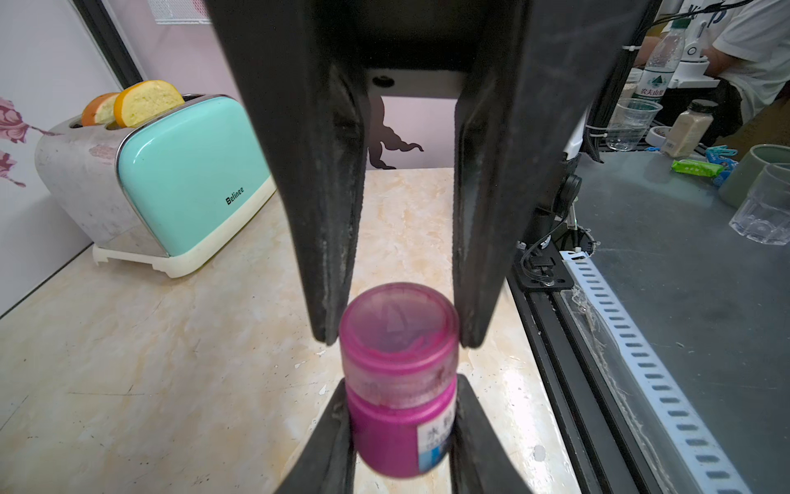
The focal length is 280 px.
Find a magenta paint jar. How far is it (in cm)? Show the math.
Position in the image: (399, 323)
Endpoints: (345, 380), (456, 380)
Size in pixels = 456 − 345 = 111 px
Actual size ≈ 2.8 cm
Depth = focal length × actual size ÷ size in pixels = 280 × 2.8 ÷ 111 = 7.1 cm
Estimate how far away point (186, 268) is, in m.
0.407
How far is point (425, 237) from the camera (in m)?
0.472
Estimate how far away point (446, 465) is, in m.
0.068
